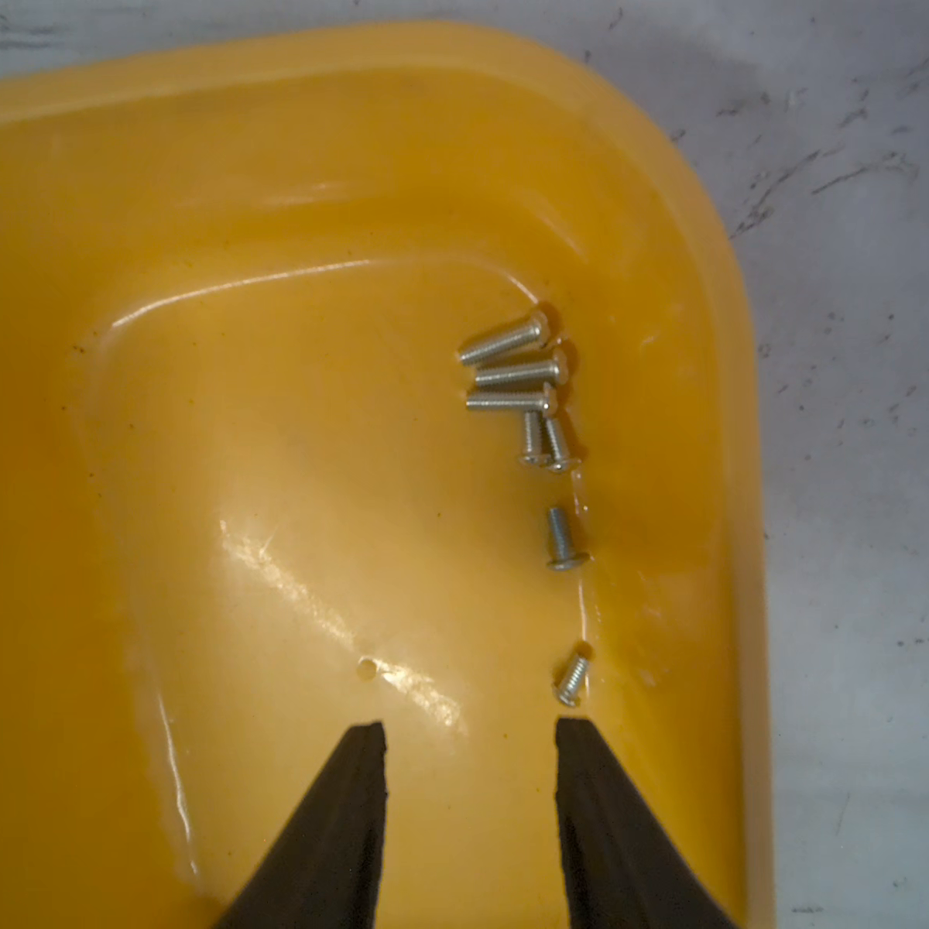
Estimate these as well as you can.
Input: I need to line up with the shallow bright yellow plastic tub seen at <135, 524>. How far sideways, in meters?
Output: 0.094 metres to the left.
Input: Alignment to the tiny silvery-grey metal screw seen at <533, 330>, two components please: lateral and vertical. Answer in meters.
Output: 0.016 metres to the right; 0.055 metres up.
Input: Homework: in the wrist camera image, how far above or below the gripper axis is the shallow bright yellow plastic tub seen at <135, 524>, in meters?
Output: 0.006 metres up.
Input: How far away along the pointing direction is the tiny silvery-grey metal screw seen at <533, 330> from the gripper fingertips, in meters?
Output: 0.071 metres.
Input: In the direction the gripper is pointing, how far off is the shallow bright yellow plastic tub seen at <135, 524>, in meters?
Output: 0.061 metres.
